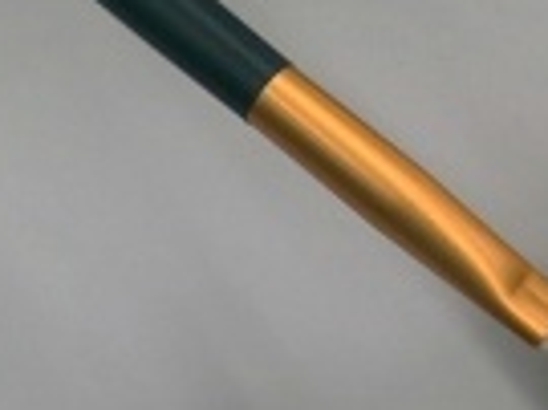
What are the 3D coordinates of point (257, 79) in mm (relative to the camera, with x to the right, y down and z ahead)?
(-2, -12, 86)

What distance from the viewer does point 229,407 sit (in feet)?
0.613

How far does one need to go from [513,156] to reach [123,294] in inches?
4.02

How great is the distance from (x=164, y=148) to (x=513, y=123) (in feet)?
0.290

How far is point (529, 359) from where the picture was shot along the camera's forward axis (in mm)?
196

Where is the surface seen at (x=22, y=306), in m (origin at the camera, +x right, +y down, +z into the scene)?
(-0.059, 0.024, 0.200)

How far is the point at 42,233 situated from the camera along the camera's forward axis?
0.693 ft

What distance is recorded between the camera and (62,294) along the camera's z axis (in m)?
0.202

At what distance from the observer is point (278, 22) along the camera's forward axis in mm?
255

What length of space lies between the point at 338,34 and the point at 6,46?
94 millimetres

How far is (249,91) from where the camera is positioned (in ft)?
0.284

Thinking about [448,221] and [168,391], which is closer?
[448,221]

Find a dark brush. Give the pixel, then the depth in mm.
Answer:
(217, 46), 88 mm

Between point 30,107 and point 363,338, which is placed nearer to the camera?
point 363,338

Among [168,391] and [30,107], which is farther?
[30,107]

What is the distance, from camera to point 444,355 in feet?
0.643

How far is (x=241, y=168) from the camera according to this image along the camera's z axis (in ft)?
0.735

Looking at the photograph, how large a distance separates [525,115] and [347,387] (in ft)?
0.296
